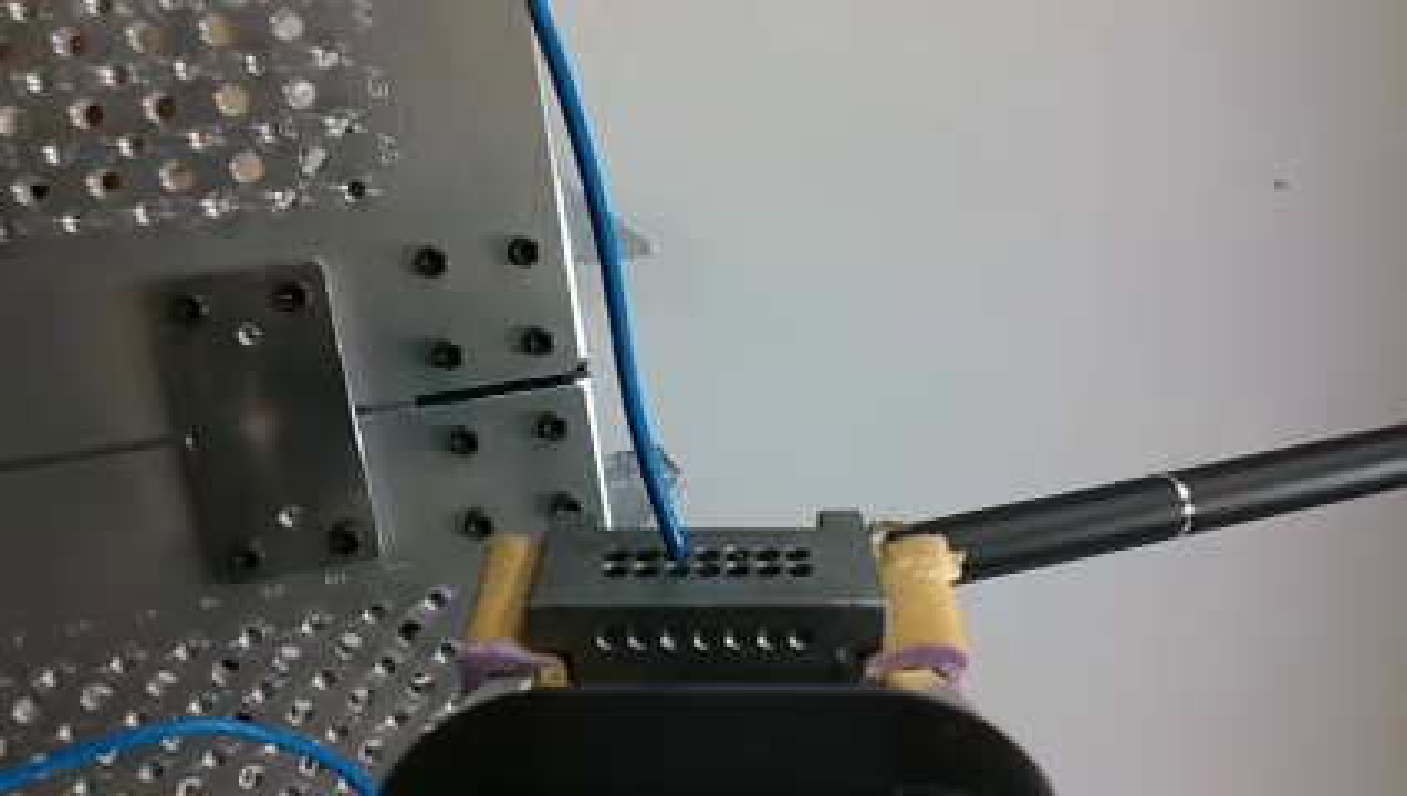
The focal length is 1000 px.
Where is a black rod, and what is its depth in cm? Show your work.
Location: (1163, 499)
Edges: (1154, 477), (1167, 539)
Apparent size = sqrt((1167 - 1154)**2 + (539 - 477)**2) = 63 px
True size ~ 2.8 cm
Depth = focal length * true size / apparent size = 1000 * 2.8 / 63 = 44.4 cm
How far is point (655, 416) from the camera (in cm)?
38.7
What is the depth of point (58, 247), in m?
0.300
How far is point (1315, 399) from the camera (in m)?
0.457
